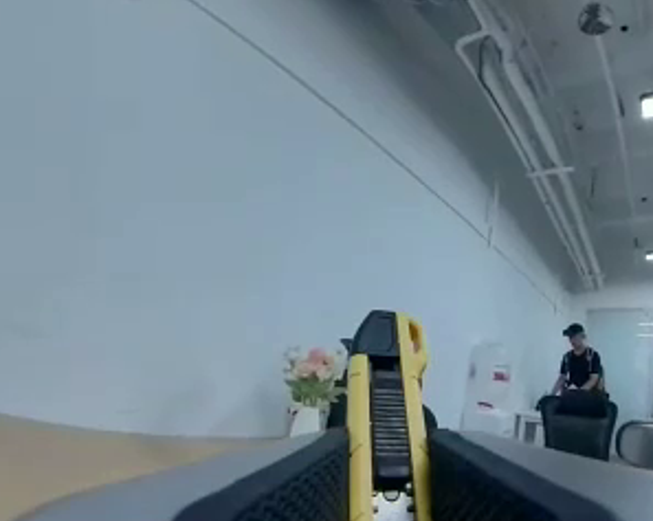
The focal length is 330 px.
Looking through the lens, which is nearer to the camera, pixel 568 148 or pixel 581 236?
pixel 568 148

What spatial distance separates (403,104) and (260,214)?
3.973ft

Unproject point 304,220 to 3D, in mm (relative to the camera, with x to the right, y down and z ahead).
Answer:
(-88, -156, 1307)

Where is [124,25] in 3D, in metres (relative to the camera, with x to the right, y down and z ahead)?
(-0.677, -0.743, 0.878)

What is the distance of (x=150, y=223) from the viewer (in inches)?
37.14

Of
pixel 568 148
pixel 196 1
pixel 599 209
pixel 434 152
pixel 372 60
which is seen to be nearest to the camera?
pixel 196 1

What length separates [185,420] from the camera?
946 mm

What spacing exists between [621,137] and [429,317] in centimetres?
214.5

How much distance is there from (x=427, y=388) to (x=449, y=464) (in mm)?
1900

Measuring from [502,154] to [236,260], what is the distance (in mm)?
2895

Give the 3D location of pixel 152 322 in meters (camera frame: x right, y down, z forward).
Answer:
(-0.507, 0.175, 0.925)

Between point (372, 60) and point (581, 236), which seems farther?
point (581, 236)

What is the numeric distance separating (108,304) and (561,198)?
3496 millimetres

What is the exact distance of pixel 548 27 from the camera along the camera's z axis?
190.4 centimetres

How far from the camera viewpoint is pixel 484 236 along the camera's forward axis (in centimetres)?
244.3

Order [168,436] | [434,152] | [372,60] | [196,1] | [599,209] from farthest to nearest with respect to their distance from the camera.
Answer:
[599,209]
[434,152]
[372,60]
[196,1]
[168,436]

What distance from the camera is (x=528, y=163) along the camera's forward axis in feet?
7.502

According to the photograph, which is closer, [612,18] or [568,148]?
[612,18]

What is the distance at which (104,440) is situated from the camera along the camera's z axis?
2.331ft

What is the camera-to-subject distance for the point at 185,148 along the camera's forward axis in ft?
3.347

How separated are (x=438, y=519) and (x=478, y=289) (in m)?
2.474

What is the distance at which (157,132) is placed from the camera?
0.962 metres

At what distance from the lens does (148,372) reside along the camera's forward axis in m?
0.899
